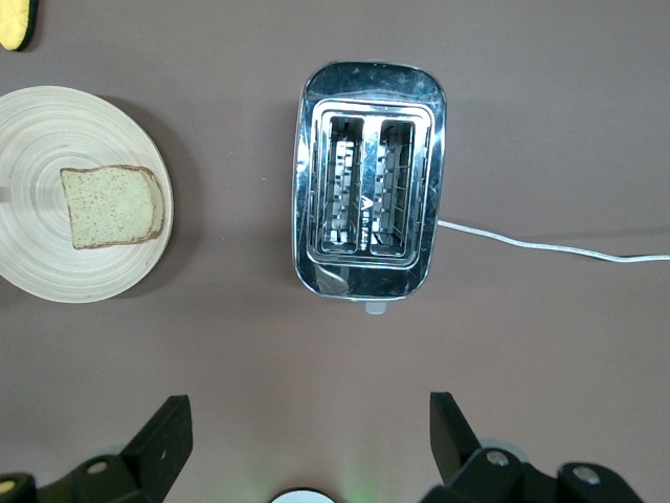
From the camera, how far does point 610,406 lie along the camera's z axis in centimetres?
66.5

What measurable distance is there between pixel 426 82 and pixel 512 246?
323 millimetres

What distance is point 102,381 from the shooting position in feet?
2.165

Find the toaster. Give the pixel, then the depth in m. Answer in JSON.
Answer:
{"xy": [369, 179], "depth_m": 0.422}

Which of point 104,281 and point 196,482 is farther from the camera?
point 196,482

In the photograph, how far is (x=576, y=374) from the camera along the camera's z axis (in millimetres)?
655

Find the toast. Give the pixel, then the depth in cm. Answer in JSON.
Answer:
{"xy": [109, 205], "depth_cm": 56.7}

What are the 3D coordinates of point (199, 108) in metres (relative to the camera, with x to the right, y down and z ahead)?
(-0.198, -0.208, 0.579)

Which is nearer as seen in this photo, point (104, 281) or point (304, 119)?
point (304, 119)

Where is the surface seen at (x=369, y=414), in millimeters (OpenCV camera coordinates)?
(52, 267, 669)

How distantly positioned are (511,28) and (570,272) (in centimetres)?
36.7

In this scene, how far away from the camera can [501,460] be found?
0.335ft

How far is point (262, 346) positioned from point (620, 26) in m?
0.694

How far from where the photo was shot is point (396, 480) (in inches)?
27.30

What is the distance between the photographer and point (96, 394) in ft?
2.179

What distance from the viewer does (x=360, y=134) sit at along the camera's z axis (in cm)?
44.8

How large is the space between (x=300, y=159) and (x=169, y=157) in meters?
0.280

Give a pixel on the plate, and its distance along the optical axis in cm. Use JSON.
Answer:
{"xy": [42, 252], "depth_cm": 60.0}

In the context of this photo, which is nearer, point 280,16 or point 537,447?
point 280,16

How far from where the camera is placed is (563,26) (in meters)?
0.555
